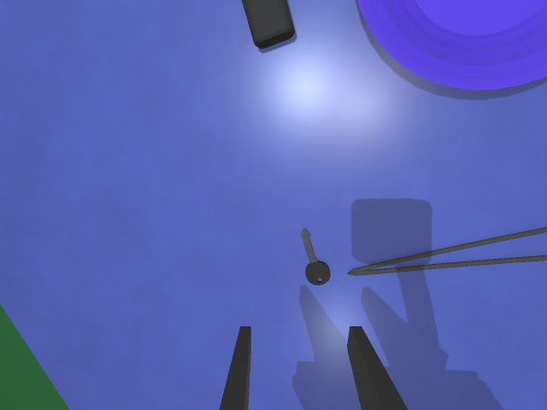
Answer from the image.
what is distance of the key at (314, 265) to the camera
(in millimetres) around 265 millimeters
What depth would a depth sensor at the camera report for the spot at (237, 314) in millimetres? around 291 millimeters
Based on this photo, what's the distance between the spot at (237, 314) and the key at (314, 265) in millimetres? around 87 millimeters
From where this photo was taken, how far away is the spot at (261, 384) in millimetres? around 300 millimeters
